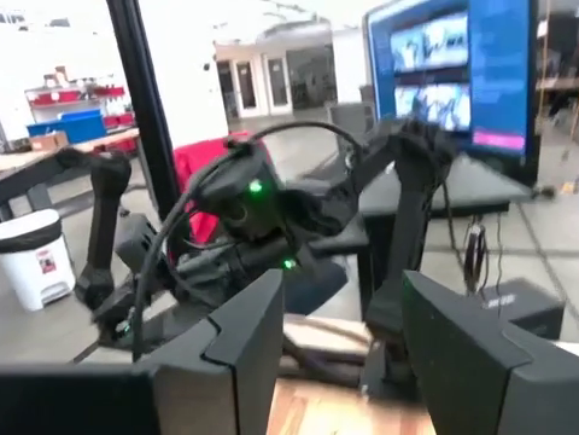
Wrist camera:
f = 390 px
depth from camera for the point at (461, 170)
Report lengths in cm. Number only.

126.1

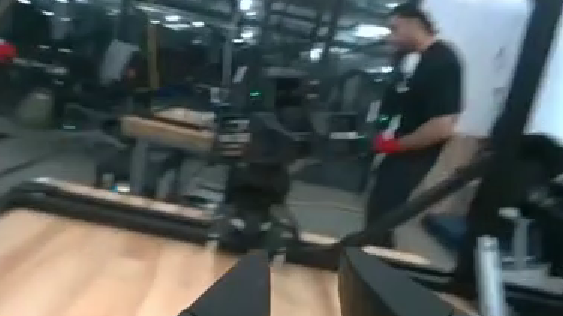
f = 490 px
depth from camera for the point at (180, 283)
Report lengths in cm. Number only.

61.1

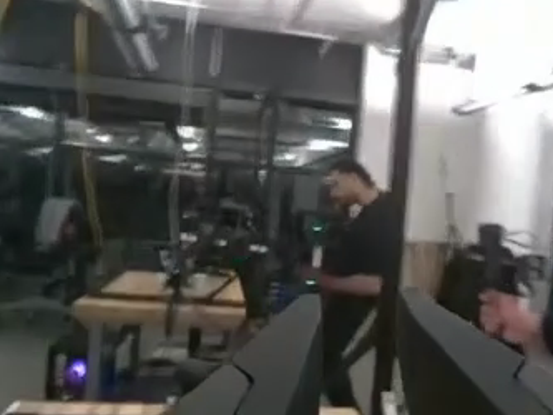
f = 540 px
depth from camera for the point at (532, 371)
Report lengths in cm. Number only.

6.9

